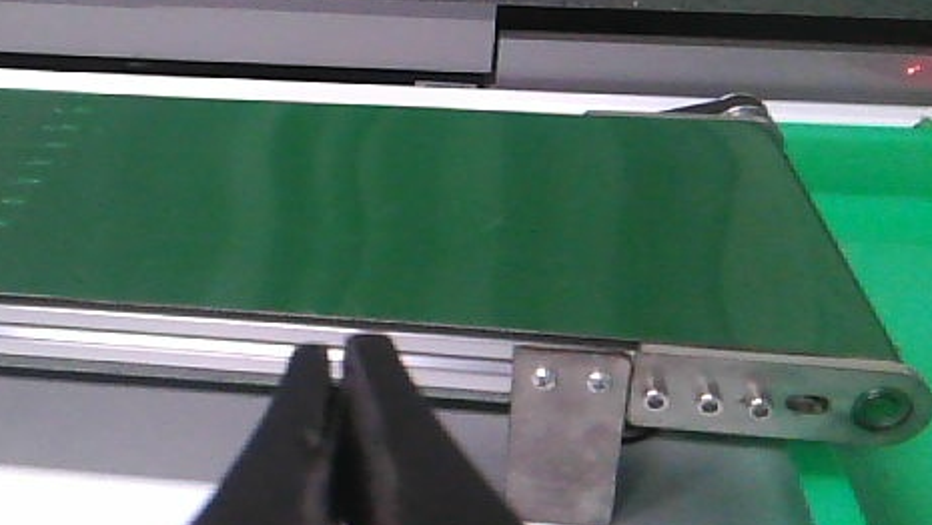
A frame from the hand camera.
How broad is the metal bracket at (x=568, y=389) (m)? -> 0.033
